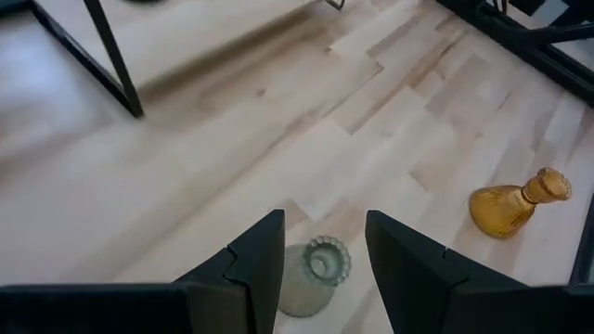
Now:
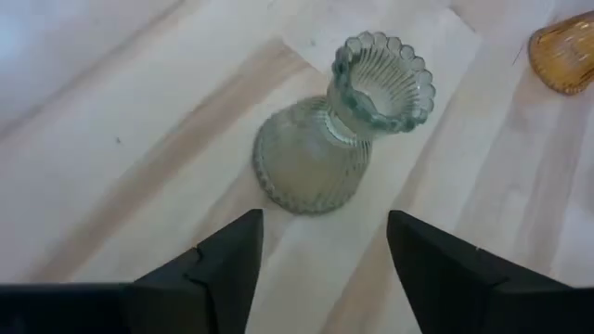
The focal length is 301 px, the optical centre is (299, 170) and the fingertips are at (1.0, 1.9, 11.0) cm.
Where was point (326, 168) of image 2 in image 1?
[308, 290]
